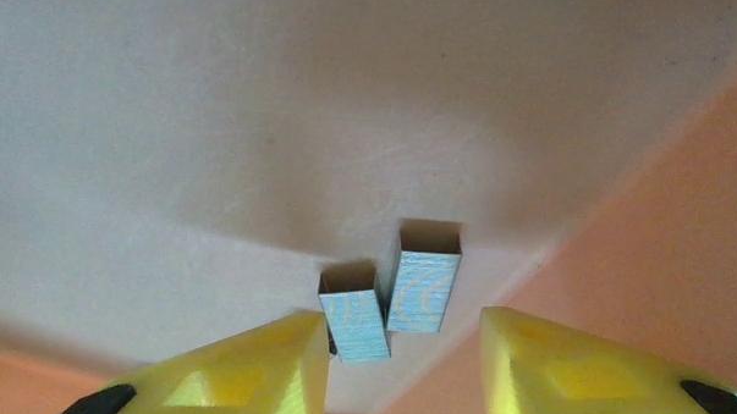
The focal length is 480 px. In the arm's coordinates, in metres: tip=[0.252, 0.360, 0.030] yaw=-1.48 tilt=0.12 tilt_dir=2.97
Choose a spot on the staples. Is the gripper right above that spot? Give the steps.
Staples: pixel (427, 290)
Where the gripper would land: (402, 299)
Offset right in the picture ≈ 0.005 m
Offset up in the picture ≈ 0.004 m
Picture right, in the arm's axes = (cos(yaw), sin(yaw)) = (cos(-1.48), sin(-1.48)) = (0.091, -0.996)
Picture up, in the arm's axes = (-sin(yaw), cos(yaw)) = (0.996, 0.091)
Move = offset right * picture right + offset up * picture up = 0.005 * (0.091, -0.996) + 0.004 * (0.996, 0.091) = (0.004, -0.005) m
Goal = tip + move = (0.252, 0.360) + (0.004, -0.005) = (0.256, 0.355) m
Distance to move = sqrt(0.004^2 + (-0.005)^2) = 0.006 m
Lined up (within 0.02 m)? 0.006 < 0.02, so yes
